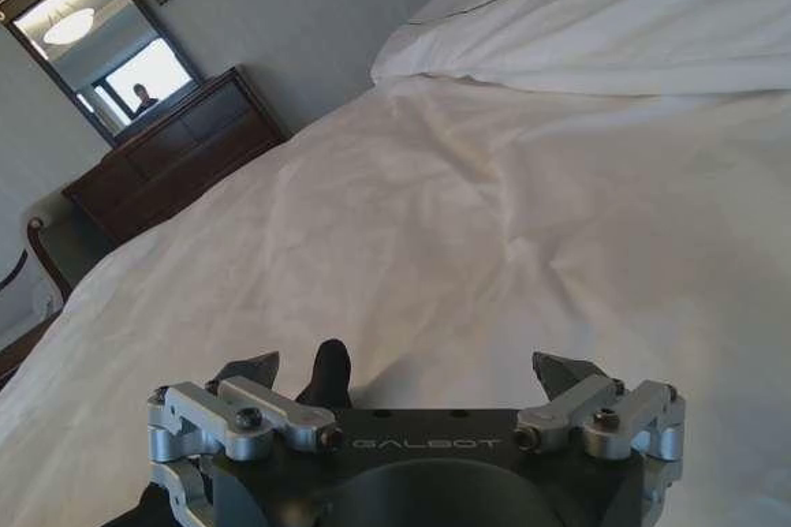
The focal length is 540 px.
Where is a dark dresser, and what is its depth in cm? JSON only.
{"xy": [219, 127], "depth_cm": 291.3}
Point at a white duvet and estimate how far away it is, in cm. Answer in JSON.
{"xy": [452, 225], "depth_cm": 49.9}
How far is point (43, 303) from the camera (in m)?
2.974
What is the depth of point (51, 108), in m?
3.150
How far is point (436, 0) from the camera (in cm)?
144.6
